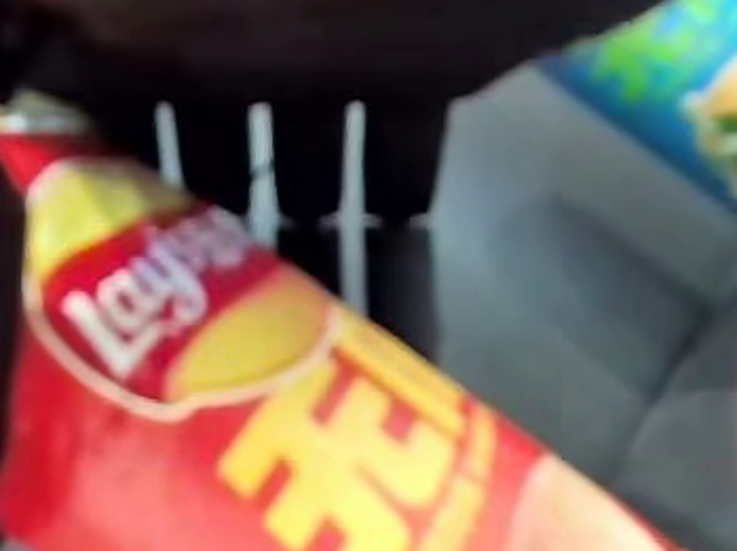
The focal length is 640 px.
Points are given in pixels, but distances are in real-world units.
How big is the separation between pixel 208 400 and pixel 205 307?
0.01 m

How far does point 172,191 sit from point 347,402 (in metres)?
0.04

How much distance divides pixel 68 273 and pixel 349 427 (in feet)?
0.15

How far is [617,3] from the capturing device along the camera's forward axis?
0.216ft

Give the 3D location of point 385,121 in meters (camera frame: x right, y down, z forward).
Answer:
(0.003, -0.028, 0.113)

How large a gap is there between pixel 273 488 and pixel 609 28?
6.7 cm

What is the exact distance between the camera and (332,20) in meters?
0.06

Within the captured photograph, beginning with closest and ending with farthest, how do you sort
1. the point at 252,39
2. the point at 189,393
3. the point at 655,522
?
1. the point at 252,39
2. the point at 189,393
3. the point at 655,522

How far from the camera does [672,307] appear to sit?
34.4cm

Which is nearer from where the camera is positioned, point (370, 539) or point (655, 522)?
point (370, 539)

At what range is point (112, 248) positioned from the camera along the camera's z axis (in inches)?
3.50

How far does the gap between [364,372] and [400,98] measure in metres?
0.04

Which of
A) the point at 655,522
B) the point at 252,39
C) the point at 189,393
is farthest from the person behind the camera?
the point at 655,522

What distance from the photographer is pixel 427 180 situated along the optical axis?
130 millimetres

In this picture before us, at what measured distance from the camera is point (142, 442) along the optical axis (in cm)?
8.1

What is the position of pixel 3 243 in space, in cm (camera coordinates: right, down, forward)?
(-4.3, -0.4, 7.1)

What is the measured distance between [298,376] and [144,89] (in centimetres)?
4.4

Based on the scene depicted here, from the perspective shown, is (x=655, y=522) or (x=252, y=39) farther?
(x=655, y=522)

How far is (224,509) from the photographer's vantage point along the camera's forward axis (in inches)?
3.20

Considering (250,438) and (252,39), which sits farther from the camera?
(250,438)

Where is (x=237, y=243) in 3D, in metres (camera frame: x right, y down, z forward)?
(-0.021, -0.005, 0.097)

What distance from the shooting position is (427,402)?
0.10m

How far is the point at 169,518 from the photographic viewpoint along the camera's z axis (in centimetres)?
8.1
